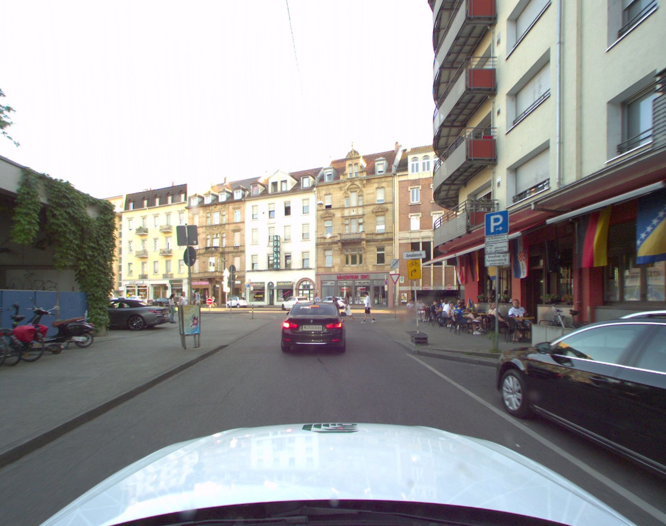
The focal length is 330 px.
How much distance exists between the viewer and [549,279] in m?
11.4

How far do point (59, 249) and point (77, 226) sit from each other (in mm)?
896

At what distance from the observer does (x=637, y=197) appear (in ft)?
25.7

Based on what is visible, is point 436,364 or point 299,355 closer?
point 436,364

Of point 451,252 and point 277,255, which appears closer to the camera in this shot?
point 451,252

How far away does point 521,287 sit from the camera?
1248cm

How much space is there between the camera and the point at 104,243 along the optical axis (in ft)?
40.2

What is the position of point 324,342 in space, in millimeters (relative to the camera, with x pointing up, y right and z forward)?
(-2016, -232, 8437)

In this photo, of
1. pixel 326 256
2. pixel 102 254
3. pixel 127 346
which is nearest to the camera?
pixel 127 346

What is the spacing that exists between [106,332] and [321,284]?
34036 millimetres

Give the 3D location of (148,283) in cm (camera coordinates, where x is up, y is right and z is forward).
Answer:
(-372, -3230, 5782)

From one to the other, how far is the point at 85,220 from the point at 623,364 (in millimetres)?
13495

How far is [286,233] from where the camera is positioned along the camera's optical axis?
48.6 m

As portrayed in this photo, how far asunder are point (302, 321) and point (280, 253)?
40354 millimetres

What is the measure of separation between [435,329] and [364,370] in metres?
8.88

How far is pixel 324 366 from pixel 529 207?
7535 mm

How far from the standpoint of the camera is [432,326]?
1632 centimetres

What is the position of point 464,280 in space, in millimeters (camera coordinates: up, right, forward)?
(-924, 6625, 17019)

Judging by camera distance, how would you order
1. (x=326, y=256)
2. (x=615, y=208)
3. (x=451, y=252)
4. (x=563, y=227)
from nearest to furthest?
(x=615, y=208) < (x=563, y=227) < (x=451, y=252) < (x=326, y=256)

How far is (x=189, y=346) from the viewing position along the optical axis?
31.8 ft

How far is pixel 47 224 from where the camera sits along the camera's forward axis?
1023 centimetres

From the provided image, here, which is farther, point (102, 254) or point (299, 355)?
point (102, 254)

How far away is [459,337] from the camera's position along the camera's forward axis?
12.0 metres
